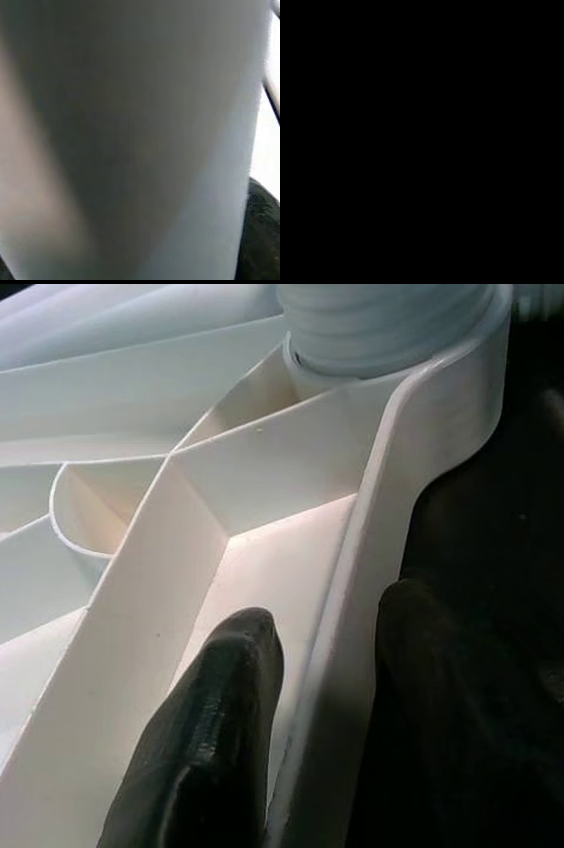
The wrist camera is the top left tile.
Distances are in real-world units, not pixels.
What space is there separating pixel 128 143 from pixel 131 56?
0.040ft

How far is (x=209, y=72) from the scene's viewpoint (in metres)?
0.053

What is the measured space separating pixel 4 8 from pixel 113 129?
2.0cm

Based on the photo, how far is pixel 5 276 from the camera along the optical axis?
0.196ft

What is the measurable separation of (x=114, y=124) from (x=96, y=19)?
0.014 metres

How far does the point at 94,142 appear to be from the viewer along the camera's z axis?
0.167ft

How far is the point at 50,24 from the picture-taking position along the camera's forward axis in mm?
43

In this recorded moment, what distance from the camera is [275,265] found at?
6.1 centimetres

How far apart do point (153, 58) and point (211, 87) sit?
1.1 centimetres

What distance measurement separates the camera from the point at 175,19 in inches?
1.84

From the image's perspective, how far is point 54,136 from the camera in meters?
0.050

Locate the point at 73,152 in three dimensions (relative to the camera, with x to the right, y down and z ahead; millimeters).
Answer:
(-9, 2, 51)

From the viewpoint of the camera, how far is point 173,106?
5.2 cm

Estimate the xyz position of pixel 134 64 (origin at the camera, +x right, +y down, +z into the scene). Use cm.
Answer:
(-0.1, -0.9, 4.7)

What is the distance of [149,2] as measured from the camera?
0.045 m

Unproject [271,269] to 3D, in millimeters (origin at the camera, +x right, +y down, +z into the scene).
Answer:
(21, 20, 61)

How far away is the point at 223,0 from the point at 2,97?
0.030 m
